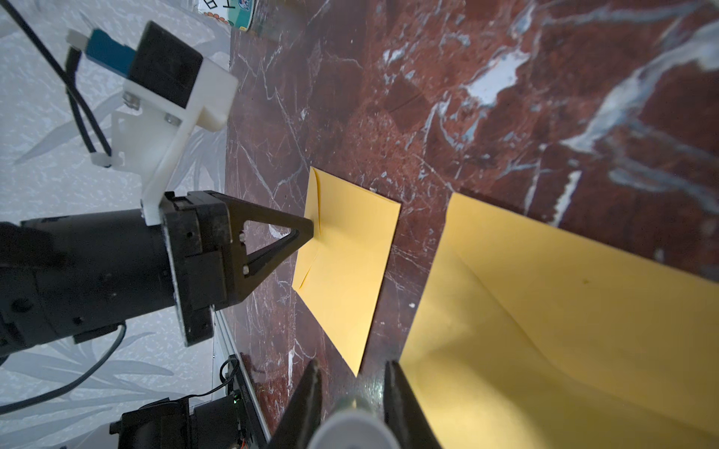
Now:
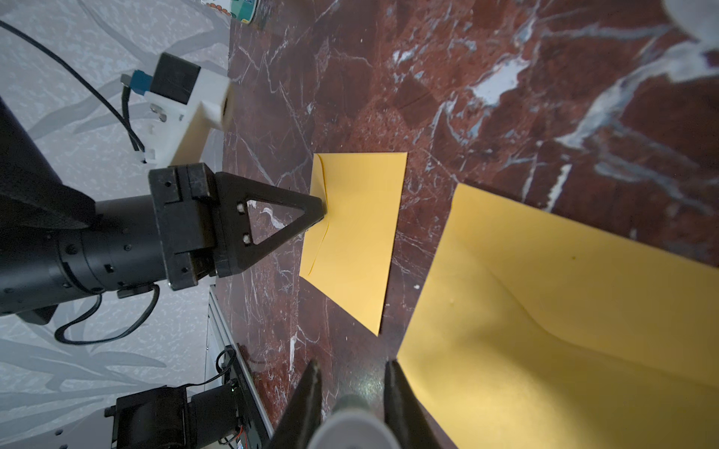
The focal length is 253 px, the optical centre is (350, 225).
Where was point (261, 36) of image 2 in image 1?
[258, 42]
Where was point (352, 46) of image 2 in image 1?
[343, 47]
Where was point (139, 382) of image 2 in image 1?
[147, 390]
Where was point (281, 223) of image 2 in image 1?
[278, 233]
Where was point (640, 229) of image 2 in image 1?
[668, 249]
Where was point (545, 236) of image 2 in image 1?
[551, 254]
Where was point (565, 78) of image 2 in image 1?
[571, 71]
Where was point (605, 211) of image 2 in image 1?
[623, 226]
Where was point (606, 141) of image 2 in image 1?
[623, 144]
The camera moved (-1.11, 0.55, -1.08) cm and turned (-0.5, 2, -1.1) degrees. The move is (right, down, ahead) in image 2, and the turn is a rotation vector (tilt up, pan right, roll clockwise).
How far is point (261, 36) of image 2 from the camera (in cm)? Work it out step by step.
In image 1: (258, 42)
Lens distortion: small, but non-square pixels can throw off triangulation
Depth ≈ 35.1 cm
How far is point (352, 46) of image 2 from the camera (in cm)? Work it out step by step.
In image 1: (343, 47)
Lens distortion: small, but non-square pixels can throw off triangulation
Depth ≈ 19.2 cm
